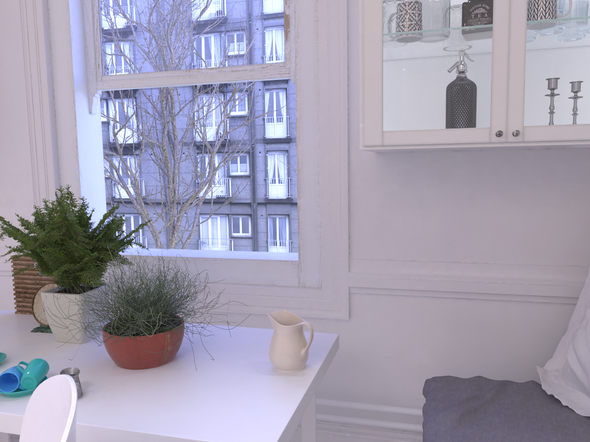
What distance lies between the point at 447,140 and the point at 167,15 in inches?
56.0

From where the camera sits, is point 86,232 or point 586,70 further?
point 86,232

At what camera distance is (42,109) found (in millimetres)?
2286

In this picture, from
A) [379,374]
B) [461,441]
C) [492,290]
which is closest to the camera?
[461,441]

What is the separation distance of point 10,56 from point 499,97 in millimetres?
2088

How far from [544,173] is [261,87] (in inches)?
161

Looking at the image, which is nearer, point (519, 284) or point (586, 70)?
point (586, 70)

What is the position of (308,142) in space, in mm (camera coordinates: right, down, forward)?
(53, -310, 2015)

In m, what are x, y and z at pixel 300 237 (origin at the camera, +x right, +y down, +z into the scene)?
(0.02, 0.07, 2.07)

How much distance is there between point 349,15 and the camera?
6.19 ft

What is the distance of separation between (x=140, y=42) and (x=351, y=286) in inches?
56.1

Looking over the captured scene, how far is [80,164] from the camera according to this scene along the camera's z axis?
232 centimetres

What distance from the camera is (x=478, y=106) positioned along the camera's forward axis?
1.44 metres

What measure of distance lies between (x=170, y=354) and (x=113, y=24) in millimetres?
1588

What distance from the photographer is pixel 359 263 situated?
77.6 inches

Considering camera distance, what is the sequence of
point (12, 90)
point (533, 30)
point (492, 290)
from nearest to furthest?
point (533, 30) → point (492, 290) → point (12, 90)

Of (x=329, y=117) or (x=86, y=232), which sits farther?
(x=329, y=117)

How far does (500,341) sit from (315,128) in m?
1.06

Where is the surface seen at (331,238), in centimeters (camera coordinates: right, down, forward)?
(14, 7, 199)

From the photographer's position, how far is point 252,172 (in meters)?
5.59

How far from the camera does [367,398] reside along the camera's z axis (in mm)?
2027

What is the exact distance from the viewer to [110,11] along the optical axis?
231 centimetres

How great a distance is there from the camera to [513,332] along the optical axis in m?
1.85
